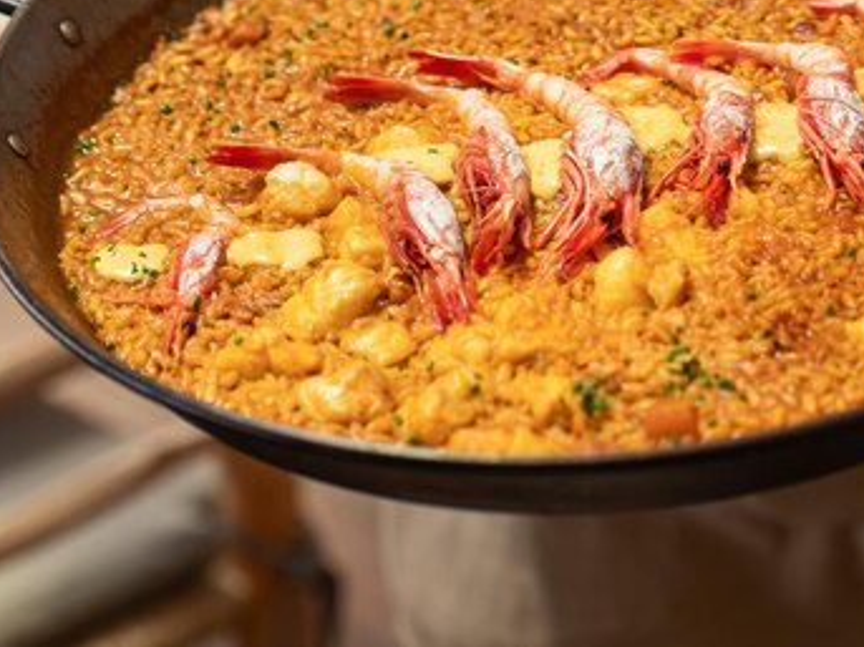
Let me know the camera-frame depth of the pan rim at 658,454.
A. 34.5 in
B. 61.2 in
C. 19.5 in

A

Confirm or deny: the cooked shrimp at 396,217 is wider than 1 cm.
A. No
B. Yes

B

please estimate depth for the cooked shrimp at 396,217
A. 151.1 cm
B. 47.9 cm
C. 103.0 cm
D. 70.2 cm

C

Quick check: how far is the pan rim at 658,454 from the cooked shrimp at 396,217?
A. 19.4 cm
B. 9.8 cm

A

